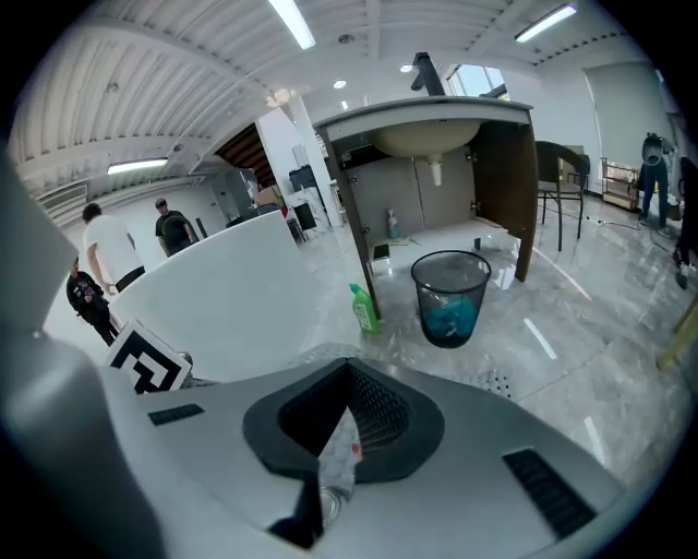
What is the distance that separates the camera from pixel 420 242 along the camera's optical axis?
29.66 inches

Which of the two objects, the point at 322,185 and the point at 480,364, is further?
the point at 322,185

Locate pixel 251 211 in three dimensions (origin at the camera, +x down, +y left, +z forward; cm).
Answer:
(-127.7, 182.4, 272.1)

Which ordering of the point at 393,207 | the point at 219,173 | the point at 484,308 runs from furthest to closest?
the point at 219,173, the point at 393,207, the point at 484,308

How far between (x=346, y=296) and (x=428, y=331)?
0.516 metres

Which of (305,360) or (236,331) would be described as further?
(305,360)

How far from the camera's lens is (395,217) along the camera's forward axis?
33.43 inches

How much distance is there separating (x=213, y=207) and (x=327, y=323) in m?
5.466

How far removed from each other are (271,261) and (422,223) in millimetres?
836

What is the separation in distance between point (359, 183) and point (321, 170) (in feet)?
7.466

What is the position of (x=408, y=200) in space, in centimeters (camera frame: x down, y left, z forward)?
(-43.8, -34.0, 83.6)

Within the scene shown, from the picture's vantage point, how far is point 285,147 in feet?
10.255

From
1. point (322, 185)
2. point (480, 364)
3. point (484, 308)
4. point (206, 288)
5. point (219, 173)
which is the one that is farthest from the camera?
point (219, 173)

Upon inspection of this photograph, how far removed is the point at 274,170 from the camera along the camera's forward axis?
280.1 centimetres

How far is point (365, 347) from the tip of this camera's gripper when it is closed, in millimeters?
553

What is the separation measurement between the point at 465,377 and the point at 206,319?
0.732 m

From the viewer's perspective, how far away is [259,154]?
10.694ft

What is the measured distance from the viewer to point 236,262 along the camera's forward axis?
456 mm

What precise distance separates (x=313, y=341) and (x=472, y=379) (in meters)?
0.631

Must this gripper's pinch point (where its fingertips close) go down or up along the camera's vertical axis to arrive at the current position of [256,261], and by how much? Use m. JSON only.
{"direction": "up", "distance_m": 0.115}

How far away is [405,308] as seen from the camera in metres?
0.721

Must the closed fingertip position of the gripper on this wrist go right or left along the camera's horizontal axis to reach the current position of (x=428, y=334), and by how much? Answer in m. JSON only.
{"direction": "right", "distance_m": 0.296}

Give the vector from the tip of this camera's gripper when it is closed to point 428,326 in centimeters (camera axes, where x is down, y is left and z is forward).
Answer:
(11.6, -28.7, 42.0)

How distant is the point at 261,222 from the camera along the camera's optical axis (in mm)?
597

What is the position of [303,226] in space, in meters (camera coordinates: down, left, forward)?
(-0.884, 0.746, 2.661)

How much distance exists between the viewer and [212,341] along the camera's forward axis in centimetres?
32.8

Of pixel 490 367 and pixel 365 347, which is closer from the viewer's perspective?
pixel 490 367
